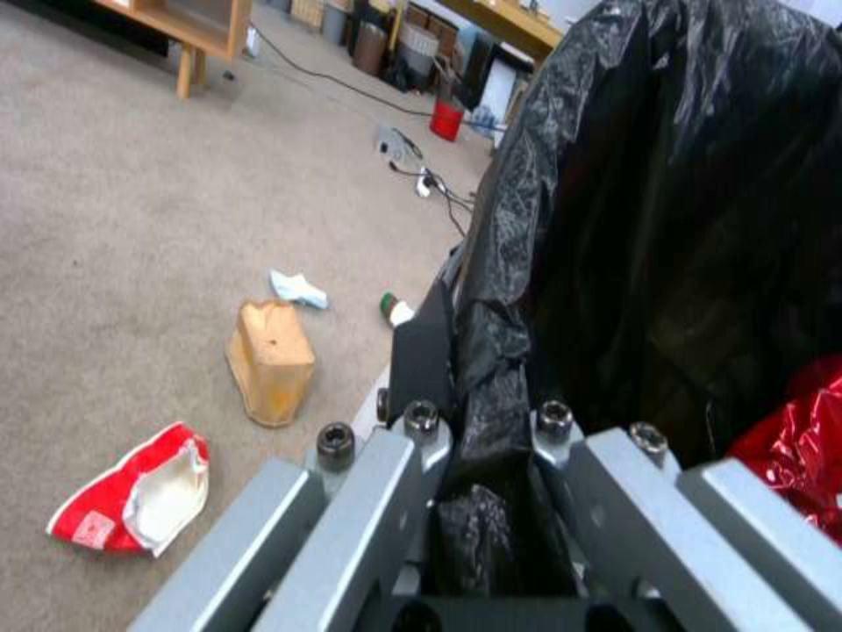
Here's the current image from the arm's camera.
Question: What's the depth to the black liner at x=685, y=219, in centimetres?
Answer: 18.6 centimetres

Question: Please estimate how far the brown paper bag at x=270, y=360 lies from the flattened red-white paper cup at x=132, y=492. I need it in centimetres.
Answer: 23.1 centimetres

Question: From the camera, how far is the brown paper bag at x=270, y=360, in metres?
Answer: 0.649 metres

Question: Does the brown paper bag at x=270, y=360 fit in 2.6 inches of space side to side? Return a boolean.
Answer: False

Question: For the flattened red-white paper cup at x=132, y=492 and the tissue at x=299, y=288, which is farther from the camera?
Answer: The tissue

